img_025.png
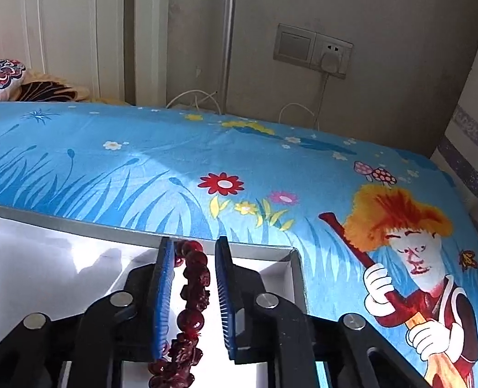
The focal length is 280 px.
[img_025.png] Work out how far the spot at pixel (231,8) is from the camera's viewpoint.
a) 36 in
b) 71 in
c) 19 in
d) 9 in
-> c)
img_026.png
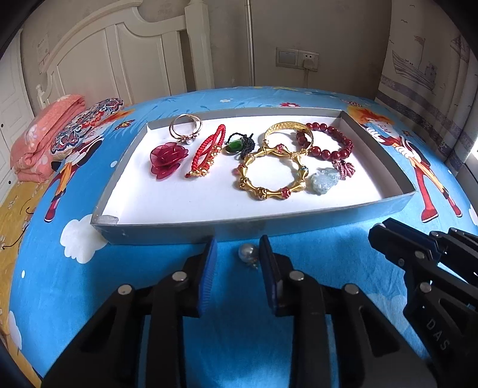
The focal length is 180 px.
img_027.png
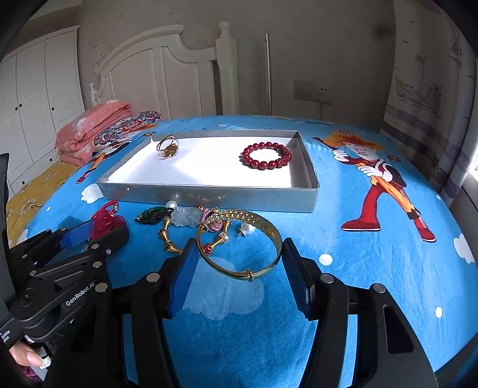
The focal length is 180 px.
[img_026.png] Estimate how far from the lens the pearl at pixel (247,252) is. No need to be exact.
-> 5 in
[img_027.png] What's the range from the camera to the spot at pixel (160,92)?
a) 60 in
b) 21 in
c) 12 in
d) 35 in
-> d)
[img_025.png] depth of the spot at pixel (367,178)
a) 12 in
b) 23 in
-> a)
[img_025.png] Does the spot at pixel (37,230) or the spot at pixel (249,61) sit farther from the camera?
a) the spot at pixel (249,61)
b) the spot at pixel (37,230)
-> a)
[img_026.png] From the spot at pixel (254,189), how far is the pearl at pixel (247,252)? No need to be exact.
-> 2 in
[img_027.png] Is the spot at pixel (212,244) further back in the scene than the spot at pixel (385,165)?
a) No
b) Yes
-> a)
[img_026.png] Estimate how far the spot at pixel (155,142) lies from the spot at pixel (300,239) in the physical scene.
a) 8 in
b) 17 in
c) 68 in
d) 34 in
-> a)
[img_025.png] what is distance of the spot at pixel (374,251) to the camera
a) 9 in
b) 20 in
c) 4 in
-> a)
